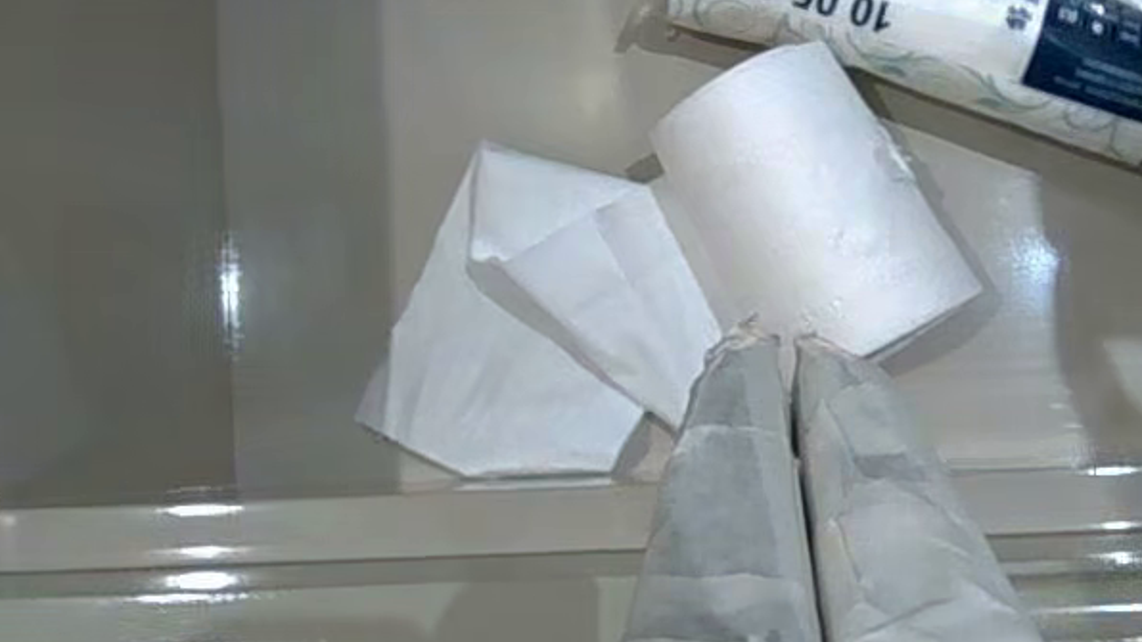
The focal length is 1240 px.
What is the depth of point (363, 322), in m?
0.446
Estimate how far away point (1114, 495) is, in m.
0.281
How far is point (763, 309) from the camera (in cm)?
40.6
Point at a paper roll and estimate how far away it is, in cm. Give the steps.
Location: (828, 253)
Edge pixels: (718, 79), (880, 351)
Size in the image = √((880 − 718)² + (351 − 79)²) = 317 px
Physical size ≈ 10.0 cm
Distance from the camera = focal length × physical size / size in the image = 1240 × 10.0 / 317 = 39.1 cm
